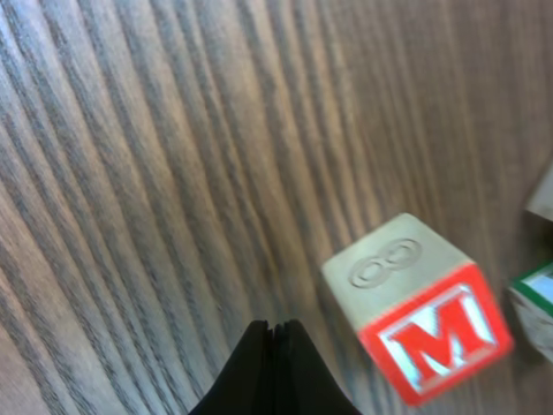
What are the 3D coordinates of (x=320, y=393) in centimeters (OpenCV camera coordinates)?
(0.7, 3.0, 5.9)

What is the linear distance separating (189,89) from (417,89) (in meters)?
0.056

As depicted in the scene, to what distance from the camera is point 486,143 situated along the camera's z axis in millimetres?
102

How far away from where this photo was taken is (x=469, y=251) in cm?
11.3

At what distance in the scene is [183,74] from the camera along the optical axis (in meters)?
0.085

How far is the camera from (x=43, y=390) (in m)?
0.108

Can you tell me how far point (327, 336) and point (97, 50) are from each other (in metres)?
0.099

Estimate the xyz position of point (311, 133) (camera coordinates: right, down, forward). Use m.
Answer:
(0.009, -0.019, 0.094)

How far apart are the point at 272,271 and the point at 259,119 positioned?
0.042m

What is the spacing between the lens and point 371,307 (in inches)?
3.34

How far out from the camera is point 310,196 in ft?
0.326

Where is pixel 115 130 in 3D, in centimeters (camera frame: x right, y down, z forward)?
(-3.7, -1.8, 8.7)

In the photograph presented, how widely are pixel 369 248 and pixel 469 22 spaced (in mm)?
62

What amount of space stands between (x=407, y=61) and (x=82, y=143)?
3.16 inches

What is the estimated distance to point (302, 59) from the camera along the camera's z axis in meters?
0.088

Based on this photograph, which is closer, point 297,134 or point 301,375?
point 301,375

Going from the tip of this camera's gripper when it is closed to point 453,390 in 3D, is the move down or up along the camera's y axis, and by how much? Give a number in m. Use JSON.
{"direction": "down", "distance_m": 0.032}

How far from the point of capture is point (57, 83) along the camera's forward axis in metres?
0.082

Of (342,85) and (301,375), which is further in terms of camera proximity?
(342,85)

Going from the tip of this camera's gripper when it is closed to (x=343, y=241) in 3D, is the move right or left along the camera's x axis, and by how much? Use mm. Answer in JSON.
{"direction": "right", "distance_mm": 19}

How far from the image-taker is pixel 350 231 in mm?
105

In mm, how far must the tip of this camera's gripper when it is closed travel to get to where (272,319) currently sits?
16

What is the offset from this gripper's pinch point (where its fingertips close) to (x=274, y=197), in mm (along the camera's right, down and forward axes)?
(0, -37, 3)

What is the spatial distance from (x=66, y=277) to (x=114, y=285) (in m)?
0.012
